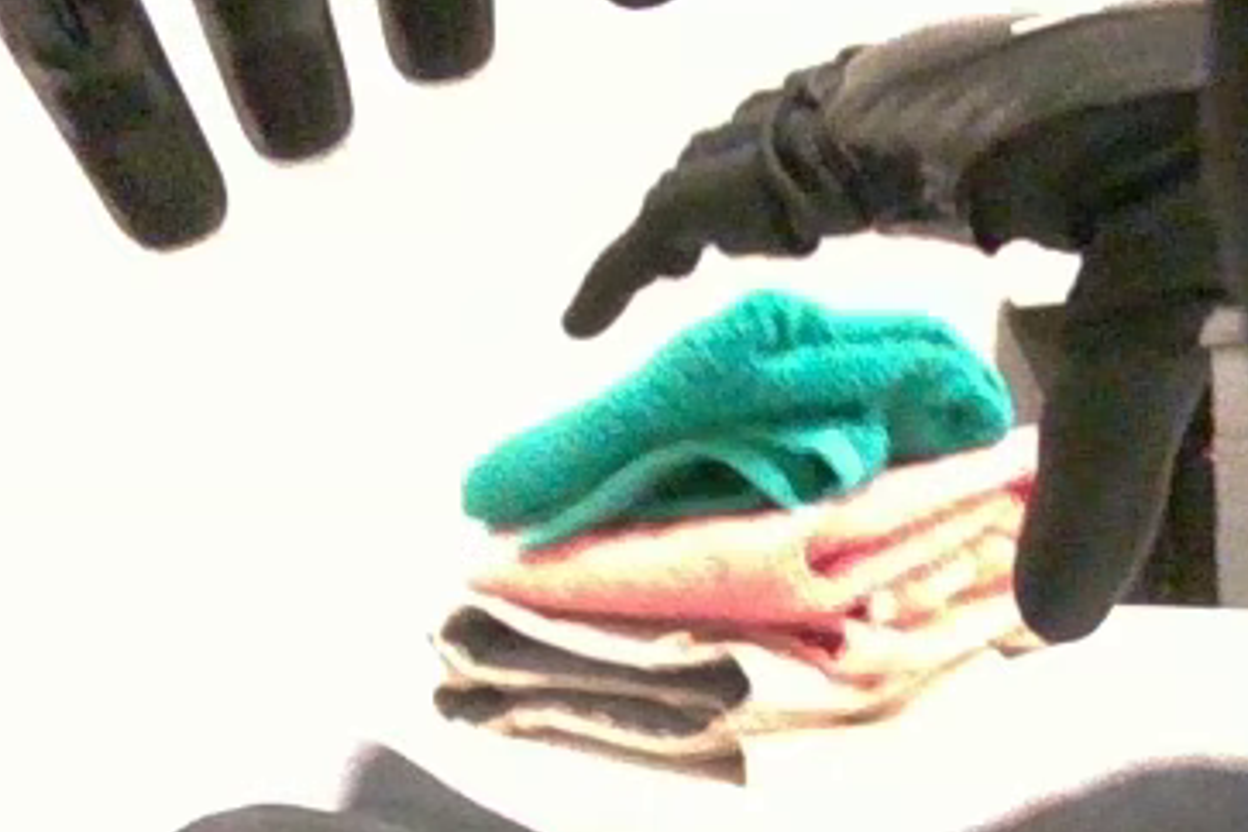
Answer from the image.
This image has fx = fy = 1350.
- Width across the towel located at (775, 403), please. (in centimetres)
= 7.0
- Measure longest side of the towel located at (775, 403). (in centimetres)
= 22.0
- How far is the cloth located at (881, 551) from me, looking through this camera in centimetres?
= 50.5
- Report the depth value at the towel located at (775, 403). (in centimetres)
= 48.8
